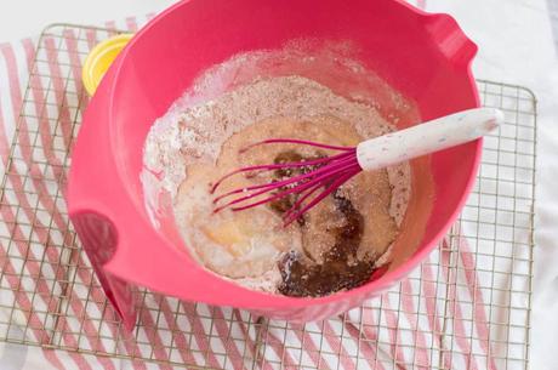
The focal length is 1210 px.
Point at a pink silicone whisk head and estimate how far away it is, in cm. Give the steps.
Location: (296, 185)
Edges: (214, 200), (358, 164)
Size in pixels = √((358 − 214)² + (200 − 164)²) = 148 px
Real size ≈ 12.6 cm
Depth = focal length × real size ÷ size in pixels = 1210 × 12.6 ÷ 148 = 103.0 cm
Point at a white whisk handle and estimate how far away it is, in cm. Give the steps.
Location: (427, 137)
Edges: (357, 158), (502, 114)
Size in pixels = √((502 − 357)² + (158 − 114)²) = 152 px
Real size ≈ 11.5 cm
Depth = focal length × real size ÷ size in pixels = 1210 × 11.5 ÷ 152 = 91.5 cm
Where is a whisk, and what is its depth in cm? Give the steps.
Location: (352, 161)
Edges: (214, 203), (502, 115)
Size in pixels = √((502 − 214)² + (203 − 115)²) = 301 px
Real size ≈ 23.7 cm
Depth = focal length × real size ÷ size in pixels = 1210 × 23.7 ÷ 301 = 95.3 cm
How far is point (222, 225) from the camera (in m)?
1.026
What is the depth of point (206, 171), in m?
1.048
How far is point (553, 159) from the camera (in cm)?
112.5
